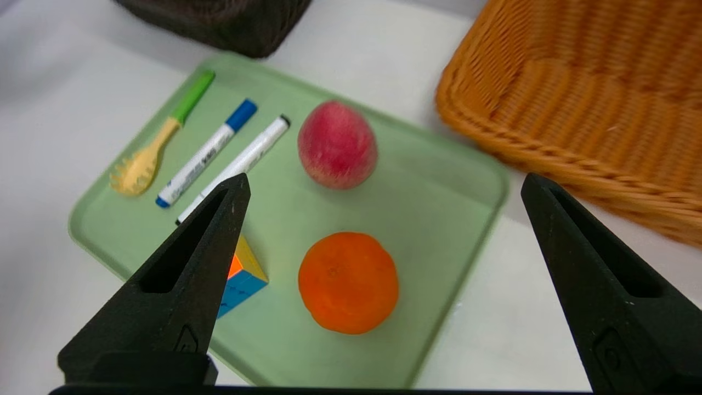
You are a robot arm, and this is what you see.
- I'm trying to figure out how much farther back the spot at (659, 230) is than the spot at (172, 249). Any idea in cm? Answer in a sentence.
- Relative to the spot at (172, 249), the spot at (659, 230) is further back by 20.1 centimeters.
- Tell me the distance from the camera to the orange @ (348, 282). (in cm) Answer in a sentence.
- Along the camera's viewing axis, the orange @ (348, 282) is 24.5 centimeters out.
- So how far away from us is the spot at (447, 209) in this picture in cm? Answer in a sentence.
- In this image, the depth of the spot at (447, 209) is roughly 32.9 centimeters.
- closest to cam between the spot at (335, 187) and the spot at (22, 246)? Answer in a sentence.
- Between the spot at (335, 187) and the spot at (22, 246), the one more in the foreground is the spot at (335, 187).
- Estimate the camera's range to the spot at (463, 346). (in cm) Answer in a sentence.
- The picture puts the spot at (463, 346) at a depth of 28.3 centimeters.
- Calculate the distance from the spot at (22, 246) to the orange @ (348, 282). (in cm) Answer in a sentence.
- In the real scene, the spot at (22, 246) and the orange @ (348, 282) are separated by 36.5 centimeters, point to point.
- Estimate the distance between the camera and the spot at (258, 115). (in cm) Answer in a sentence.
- In this image, the depth of the spot at (258, 115) is roughly 39.4 centimeters.
